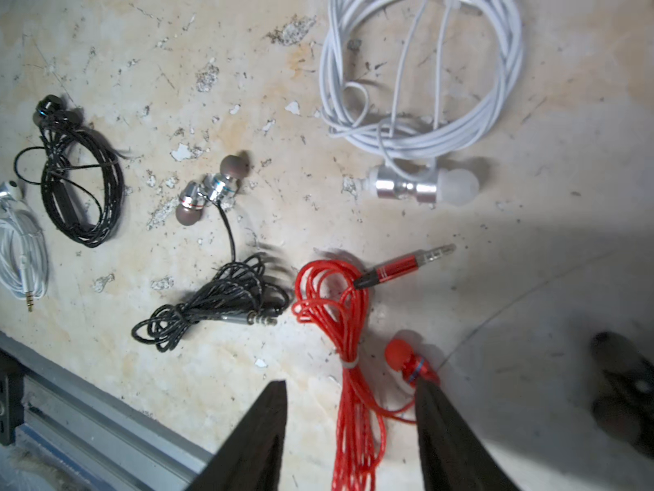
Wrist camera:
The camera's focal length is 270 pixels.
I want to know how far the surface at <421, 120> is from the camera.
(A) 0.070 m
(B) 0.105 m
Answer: (B) 0.105 m
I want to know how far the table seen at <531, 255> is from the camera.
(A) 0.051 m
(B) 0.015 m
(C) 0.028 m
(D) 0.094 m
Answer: (D) 0.094 m
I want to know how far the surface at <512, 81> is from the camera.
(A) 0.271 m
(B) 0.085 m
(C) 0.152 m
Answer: (B) 0.085 m
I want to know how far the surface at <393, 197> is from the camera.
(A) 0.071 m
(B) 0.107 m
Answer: (B) 0.107 m
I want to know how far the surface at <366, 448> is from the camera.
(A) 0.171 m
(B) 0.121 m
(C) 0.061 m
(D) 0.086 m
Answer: (B) 0.121 m
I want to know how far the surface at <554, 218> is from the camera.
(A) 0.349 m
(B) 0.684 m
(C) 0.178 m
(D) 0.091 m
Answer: (D) 0.091 m
